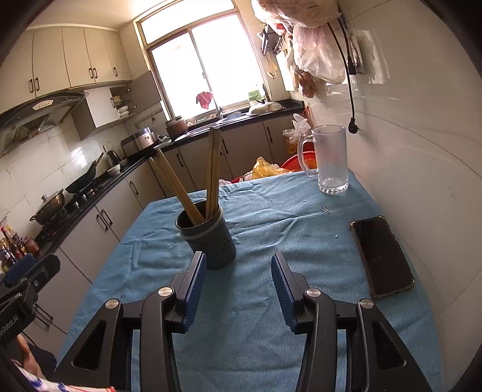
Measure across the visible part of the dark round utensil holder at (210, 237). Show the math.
True size ~ 7.1 cm
Edge pixels: (188, 244), (228, 230)
Size in pixels = sqrt((228 - 188)**2 + (244 - 230)**2) = 42 px
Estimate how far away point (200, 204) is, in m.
0.336
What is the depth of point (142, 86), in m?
1.589
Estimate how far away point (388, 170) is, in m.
0.387
